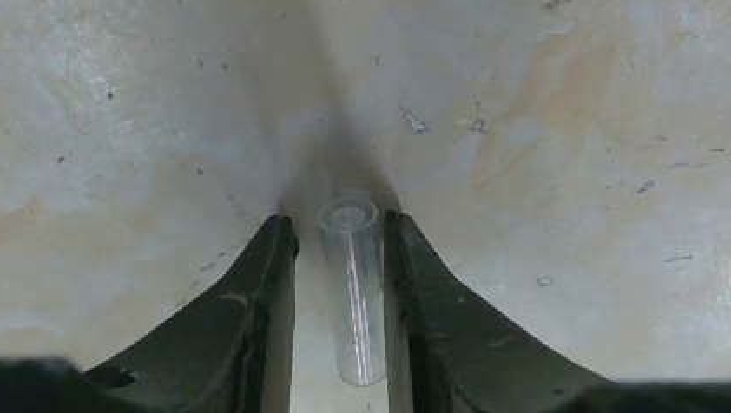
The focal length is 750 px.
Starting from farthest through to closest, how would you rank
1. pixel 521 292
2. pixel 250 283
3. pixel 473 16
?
pixel 521 292
pixel 473 16
pixel 250 283

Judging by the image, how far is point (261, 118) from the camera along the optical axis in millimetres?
139

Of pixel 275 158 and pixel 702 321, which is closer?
pixel 275 158

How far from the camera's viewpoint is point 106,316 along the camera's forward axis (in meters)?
0.167

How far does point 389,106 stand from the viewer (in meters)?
0.137

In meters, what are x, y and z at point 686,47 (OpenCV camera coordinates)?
(0.056, -0.028, 0.131)

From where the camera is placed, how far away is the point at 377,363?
0.263 feet

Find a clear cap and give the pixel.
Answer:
(353, 299)

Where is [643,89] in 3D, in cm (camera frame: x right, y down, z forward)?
(5.0, -2.1, 13.5)

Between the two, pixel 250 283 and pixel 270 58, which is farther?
pixel 270 58

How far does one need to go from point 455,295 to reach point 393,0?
0.174ft

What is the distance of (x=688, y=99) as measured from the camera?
0.446 feet

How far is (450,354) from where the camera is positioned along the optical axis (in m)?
0.082

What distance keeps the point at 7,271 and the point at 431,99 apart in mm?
98

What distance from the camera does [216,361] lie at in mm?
79

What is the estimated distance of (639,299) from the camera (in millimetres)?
162

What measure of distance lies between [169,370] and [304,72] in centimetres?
7.0
